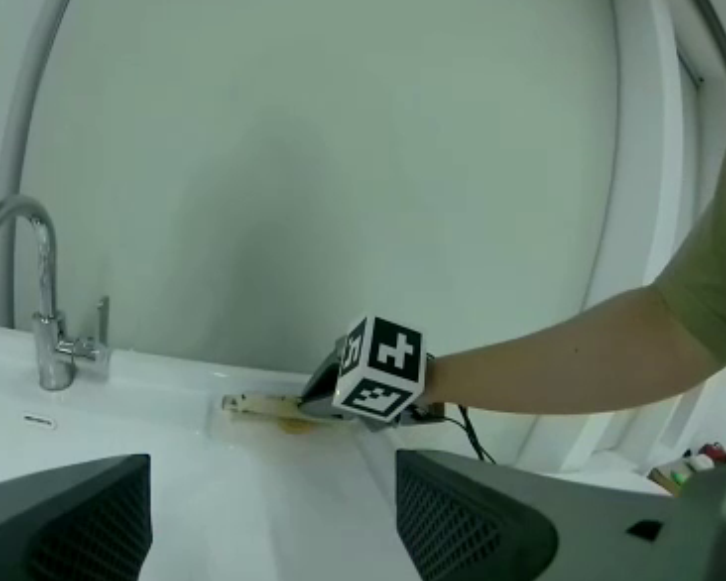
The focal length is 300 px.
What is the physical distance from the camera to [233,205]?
48.4cm

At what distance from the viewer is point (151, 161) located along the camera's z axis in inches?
16.35

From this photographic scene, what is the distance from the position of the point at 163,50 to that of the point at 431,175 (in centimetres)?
56.1

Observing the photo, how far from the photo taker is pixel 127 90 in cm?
36.8

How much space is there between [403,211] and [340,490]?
49.9cm

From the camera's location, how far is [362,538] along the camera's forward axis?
0.844ft

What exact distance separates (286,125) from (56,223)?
1.543 ft

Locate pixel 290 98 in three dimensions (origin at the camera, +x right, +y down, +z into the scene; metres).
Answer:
(-0.114, -0.347, 0.478)

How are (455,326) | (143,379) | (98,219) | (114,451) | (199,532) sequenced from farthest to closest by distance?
(455,326), (98,219), (143,379), (114,451), (199,532)

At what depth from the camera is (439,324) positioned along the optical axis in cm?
70.0

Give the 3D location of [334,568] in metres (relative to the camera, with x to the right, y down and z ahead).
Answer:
(-0.012, 0.256, 0.216)

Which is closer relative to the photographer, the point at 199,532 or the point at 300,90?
the point at 199,532

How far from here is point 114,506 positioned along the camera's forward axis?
46mm

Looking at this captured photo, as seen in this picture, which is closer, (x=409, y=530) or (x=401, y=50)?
(x=409, y=530)

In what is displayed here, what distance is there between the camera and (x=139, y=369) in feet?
1.135

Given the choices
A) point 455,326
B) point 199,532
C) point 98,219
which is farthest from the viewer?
point 455,326

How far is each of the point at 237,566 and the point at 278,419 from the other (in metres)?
0.218

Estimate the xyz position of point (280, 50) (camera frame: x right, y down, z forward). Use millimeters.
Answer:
(-124, -438, 451)

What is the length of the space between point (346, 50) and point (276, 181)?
0.955 feet

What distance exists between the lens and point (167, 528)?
0.202 m

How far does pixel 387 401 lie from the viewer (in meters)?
0.272

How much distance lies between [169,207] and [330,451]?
480 millimetres

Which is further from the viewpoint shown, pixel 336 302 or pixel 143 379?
pixel 336 302
